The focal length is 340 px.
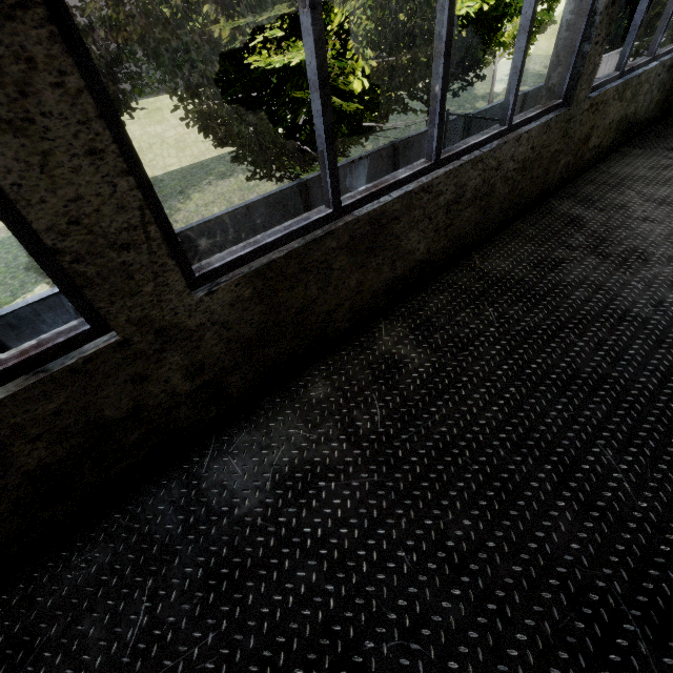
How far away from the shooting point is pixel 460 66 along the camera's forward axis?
14.0 metres

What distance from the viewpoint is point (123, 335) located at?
56.3 inches

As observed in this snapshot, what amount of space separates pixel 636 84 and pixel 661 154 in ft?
3.39

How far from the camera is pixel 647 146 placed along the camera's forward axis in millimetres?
4582

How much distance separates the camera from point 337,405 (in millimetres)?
2154

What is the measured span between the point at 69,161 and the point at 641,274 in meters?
3.72

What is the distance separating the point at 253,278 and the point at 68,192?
79 centimetres

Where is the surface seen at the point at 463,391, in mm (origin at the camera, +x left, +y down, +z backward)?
(-800, 349, -2125)

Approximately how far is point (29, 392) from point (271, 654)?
1.40 m

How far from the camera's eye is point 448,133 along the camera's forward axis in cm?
934

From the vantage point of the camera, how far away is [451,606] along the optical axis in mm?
1394

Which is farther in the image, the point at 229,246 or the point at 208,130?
the point at 208,130

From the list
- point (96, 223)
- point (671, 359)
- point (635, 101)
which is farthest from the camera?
point (635, 101)

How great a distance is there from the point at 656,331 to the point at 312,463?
2471 millimetres

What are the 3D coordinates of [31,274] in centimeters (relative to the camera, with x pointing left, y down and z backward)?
(1213, -244, -1337)

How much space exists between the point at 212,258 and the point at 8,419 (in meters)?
1.09

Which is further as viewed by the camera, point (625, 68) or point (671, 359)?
point (625, 68)

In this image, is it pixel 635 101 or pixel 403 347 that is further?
pixel 635 101

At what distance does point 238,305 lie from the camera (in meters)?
1.74

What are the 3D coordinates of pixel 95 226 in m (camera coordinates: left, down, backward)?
(0.85, -0.39, -1.18)

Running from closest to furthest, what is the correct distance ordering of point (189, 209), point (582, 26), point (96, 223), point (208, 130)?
point (96, 223) < point (582, 26) < point (208, 130) < point (189, 209)

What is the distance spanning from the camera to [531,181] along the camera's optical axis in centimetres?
331

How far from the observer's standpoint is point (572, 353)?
2.24 meters
